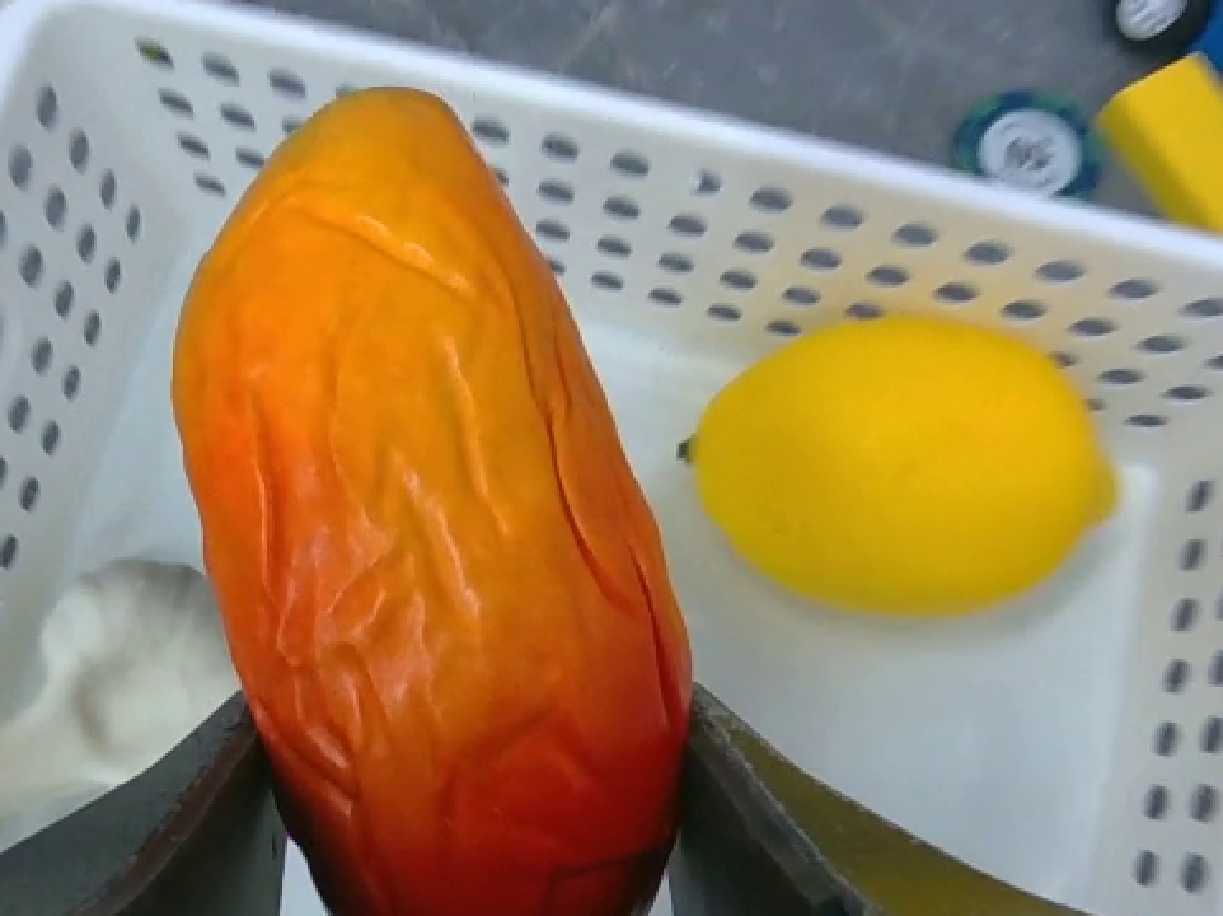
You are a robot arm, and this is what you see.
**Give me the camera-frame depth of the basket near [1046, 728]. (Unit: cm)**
Approx. 26.6 centimetres

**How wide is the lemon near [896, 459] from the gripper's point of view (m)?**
Approx. 0.075 metres

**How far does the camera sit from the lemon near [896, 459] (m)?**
Approx. 0.223 metres

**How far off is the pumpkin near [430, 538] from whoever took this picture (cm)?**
Approx. 11.3 centimetres

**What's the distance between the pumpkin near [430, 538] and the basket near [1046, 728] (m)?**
Approx. 0.212 metres

